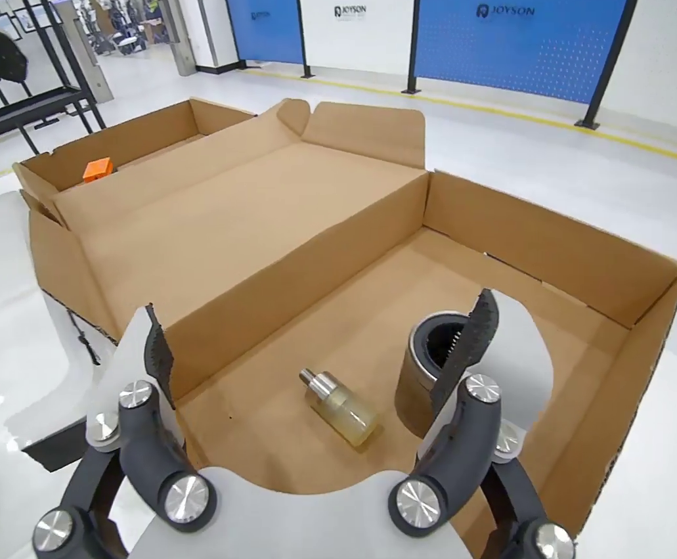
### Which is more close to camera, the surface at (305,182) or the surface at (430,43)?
the surface at (305,182)

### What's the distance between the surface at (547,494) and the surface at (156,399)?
204mm

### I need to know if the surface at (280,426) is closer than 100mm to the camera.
no

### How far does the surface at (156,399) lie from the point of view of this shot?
80mm

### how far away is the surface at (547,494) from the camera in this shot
169mm

